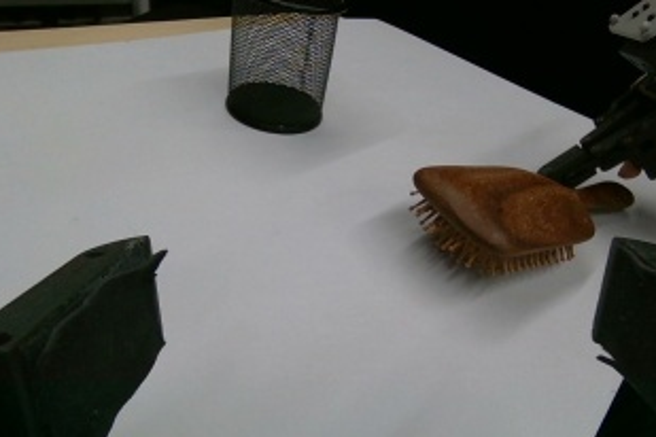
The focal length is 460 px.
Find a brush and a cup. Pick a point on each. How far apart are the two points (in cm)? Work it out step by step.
Brush: at (502, 217), depth ≈ 27.3 cm
Cup: at (283, 28), depth ≈ 32.2 cm
Gap across the image ≈ 19.3 cm
Depth gap = 32.2 − 27.3 = 4.9 cm
Distance = √(gap across the image² + depth gap²) = √(19.3² + 4.9²) = 19.9 cm
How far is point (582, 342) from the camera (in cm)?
27.1
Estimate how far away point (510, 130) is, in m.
0.490
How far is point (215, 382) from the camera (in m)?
0.201
